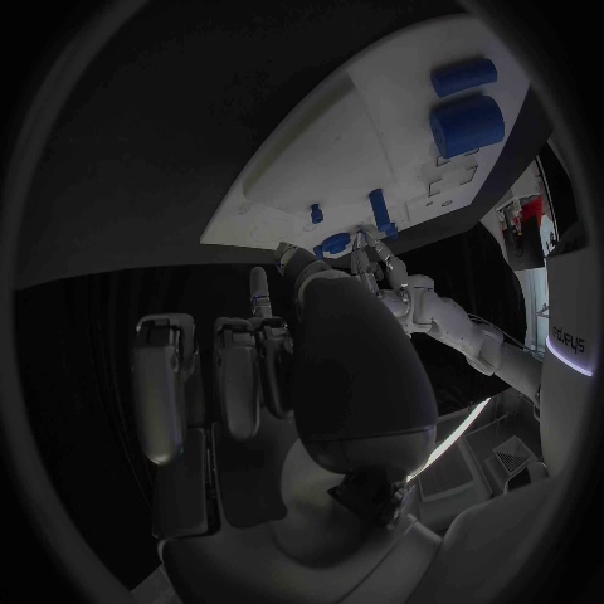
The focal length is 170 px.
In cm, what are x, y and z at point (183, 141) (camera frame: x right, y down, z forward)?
(-8.0, -9.0, 8.1)

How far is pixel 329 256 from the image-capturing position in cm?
46.1

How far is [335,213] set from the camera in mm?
221

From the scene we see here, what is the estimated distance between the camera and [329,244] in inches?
12.73

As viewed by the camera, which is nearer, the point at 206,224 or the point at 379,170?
the point at 379,170

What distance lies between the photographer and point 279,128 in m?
0.094

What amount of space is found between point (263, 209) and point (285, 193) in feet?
0.157

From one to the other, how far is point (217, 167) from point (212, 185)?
19 millimetres

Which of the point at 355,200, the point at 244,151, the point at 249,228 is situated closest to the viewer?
the point at 244,151

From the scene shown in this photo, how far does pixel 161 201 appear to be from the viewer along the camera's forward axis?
11.9cm

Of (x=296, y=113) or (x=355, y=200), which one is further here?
(x=355, y=200)

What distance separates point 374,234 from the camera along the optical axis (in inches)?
13.66

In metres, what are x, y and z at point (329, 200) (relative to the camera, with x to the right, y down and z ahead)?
(0.034, -0.087, 0.168)

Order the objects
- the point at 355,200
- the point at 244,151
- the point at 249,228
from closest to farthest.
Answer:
the point at 244,151
the point at 355,200
the point at 249,228

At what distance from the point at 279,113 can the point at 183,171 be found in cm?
8.5

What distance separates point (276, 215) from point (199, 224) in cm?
9.5

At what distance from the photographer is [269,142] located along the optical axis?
4.00 inches

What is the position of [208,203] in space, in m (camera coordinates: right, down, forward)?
(-0.093, -0.082, 0.149)

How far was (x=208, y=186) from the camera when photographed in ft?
0.426

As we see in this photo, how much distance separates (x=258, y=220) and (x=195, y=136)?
0.118m

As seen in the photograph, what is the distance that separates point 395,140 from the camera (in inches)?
4.31

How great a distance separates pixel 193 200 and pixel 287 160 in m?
0.103

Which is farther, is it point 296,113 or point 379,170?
point 379,170
